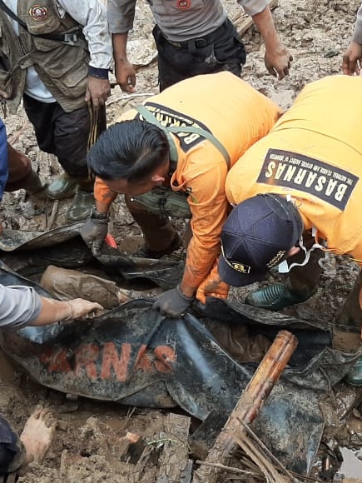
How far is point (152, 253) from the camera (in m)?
3.900
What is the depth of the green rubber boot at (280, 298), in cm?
334.2
